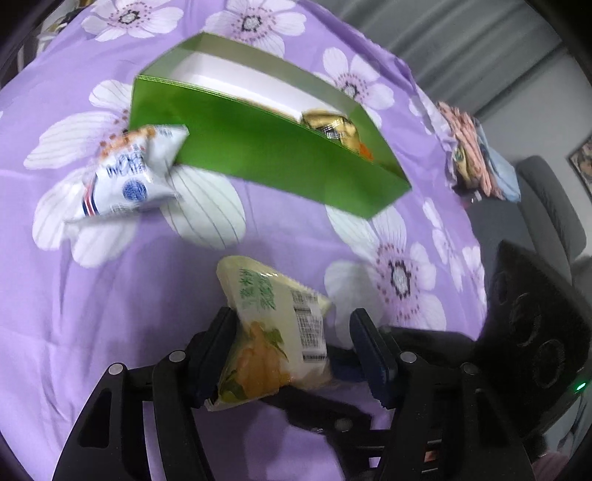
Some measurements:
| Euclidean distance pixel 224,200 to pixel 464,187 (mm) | 922 |
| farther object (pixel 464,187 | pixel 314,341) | pixel 464,187 |
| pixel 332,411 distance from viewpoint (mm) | 80 |
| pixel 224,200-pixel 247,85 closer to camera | pixel 224,200 |
